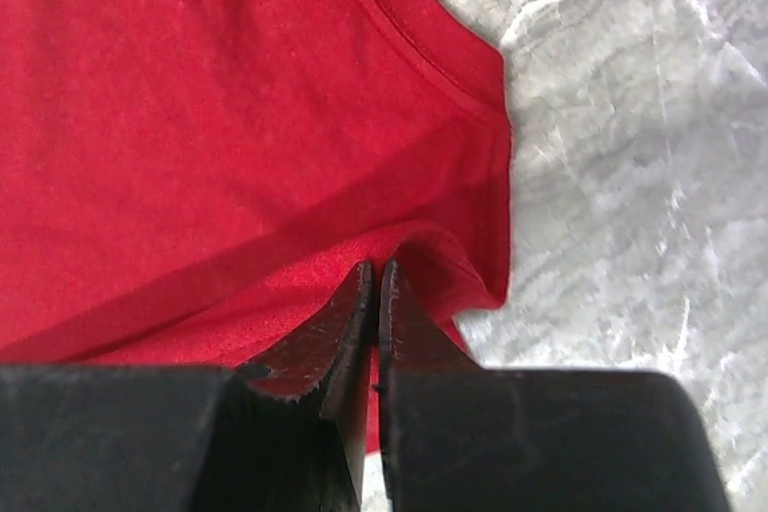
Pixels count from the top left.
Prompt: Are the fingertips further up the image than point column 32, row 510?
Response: Yes.

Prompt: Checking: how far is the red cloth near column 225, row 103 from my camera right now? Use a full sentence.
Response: Along the camera's viewing axis, the red cloth near column 225, row 103 is 21.9 centimetres out.

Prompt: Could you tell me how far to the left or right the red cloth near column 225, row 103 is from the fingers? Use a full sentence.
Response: Laterally, the red cloth near column 225, row 103 lies away from the gripper tips by 6.8 centimetres left.

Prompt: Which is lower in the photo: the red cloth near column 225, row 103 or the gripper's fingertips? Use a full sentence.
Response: The gripper's fingertips are lower in the photo.

